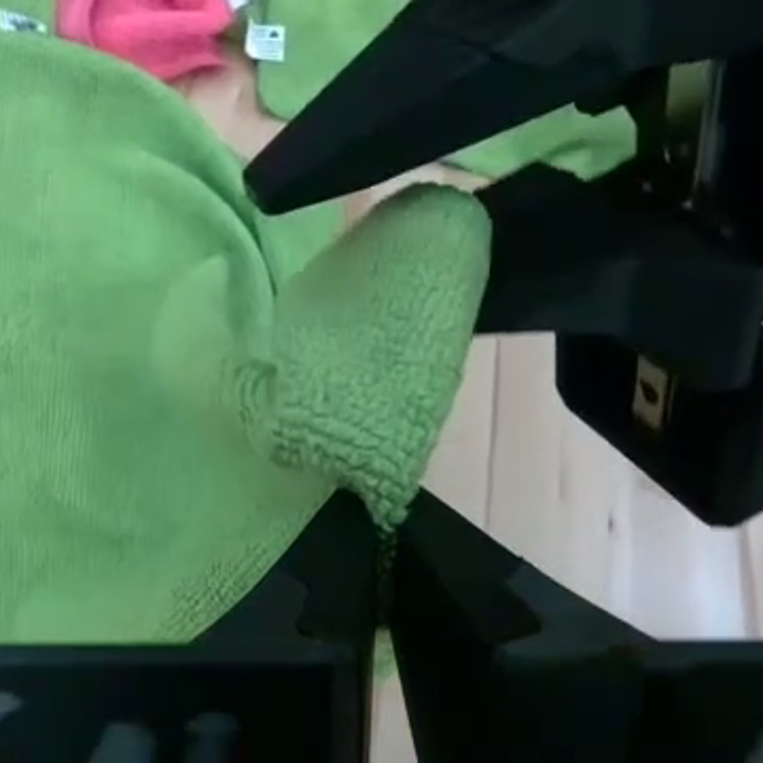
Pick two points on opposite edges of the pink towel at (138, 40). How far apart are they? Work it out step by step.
Real size ≈ 7.7 cm
Endpoints: (68, 40), (215, 40)
Size in the image = 215 - 68 = 147 px
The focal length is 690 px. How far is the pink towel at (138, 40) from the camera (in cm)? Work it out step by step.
Depth = focal length · real size / size in the image = 690 · 7.7 / 147 = 36.1 cm
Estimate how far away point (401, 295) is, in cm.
10.2
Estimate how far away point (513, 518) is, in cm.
34.4
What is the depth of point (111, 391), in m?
0.29
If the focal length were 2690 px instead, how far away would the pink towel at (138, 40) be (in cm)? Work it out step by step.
Depth = focal length · real size / size in the image = 2690 · 7.7 / 147 = 140.9 cm
